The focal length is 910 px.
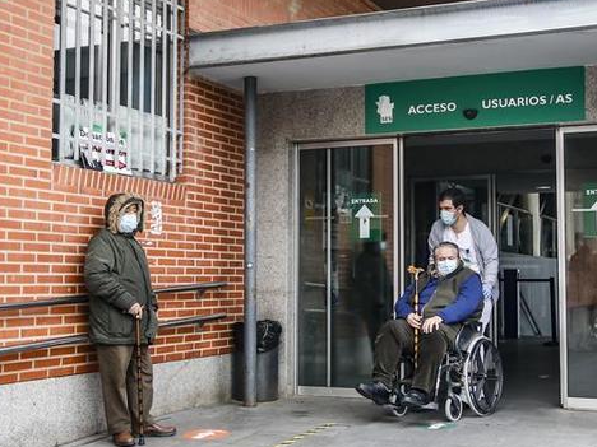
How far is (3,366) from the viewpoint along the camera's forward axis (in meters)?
6.06

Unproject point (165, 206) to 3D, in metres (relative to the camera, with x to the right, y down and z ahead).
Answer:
(-1.11, -0.14, 7.76)

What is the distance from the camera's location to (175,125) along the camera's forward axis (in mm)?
8065

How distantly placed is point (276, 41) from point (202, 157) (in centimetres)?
132

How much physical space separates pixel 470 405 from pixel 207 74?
3741 mm

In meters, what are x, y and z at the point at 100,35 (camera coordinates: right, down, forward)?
(-1.54, -1.47, 7.21)

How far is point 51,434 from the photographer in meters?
6.42

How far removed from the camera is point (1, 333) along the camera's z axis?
19.8 feet

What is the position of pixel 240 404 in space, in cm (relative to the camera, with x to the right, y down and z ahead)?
(-52, 165, 836)

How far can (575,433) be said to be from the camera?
6.77m

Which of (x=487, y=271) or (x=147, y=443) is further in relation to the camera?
(x=487, y=271)

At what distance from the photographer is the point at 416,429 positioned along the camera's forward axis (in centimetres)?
698

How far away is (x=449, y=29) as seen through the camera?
6.99m

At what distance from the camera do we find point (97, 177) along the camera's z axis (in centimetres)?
692

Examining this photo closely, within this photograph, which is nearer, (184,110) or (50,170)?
(50,170)

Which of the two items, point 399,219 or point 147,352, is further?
point 399,219

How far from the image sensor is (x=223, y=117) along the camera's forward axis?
28.6 feet

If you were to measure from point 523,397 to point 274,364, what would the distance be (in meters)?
2.37

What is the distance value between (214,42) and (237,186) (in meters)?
1.54

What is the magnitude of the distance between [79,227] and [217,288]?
2.05 meters

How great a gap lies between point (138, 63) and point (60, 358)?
2547 mm
